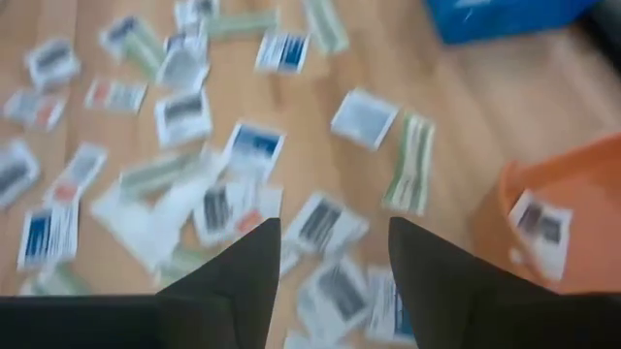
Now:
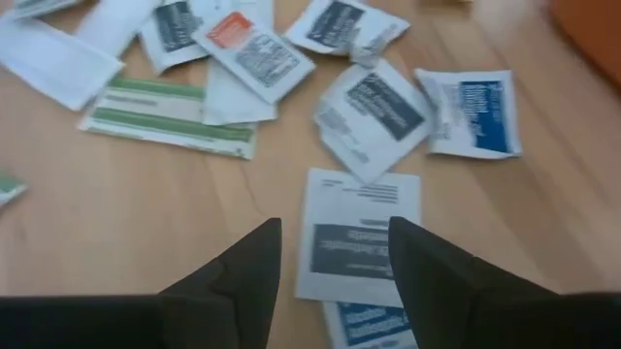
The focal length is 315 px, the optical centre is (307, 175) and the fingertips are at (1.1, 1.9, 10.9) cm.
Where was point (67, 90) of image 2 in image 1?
[148, 253]
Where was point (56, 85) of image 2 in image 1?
[142, 249]
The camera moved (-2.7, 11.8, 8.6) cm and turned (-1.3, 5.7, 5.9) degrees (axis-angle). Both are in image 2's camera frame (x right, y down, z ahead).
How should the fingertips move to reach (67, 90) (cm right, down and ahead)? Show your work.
In image 1: (148, 253)
Lens distortion: small
Without the rotation = (148, 253) rotated by (1.3, -5.7, -5.9) degrees = (117, 268)
Shift in y = 268 - 90 = 178 px
Pixels from centre = 268 - 175 = 93 px
Depth = (focal length × move down - pixels from centre × move ahead) / shift = (315 × 11.8 - 93 × 8.6) / 178 = (3717 - 799.8) / 178 = 2917.2 / 178 = 16.4 cm
Right of the camera ≈ -12.7 cm
Down from the camera ≈ -4.5 cm
Offset = (right, down, depth) - fingertips = (-12.7, -4.5, 16.4) - (1.1, 1.9, 10.9) = (-13.8, -6.4, 5.5) cm
Is that point where the fingertips would close? no
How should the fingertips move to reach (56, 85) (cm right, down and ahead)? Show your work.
In image 1: (142, 249)
Lens distortion: small
Without the rotation = (142, 249) rotated by (1.3, -5.7, -5.9) degrees = (110, 265)
Shift in y = 265 - 85 = 180 px
Pixels from centre = 265 - 175 = 90 px
Depth = (focal length × move down - pixels from centre × move ahead) / shift = (315 × 11.8 - 90 × 8.6) / 180 = (3717 - 774) / 180 = 2943 / 180 = 16.4 cm
Right of the camera ≈ -13.2 cm
Down from the camera ≈ -4.8 cm
Offset = (right, down, depth) - fingertips = (-13.2, -4.8, 16.4) - (1.1, 1.9, 10.9) = (-14.3, -6.7, 5.5) cm
Is that point where the fingertips would close? no
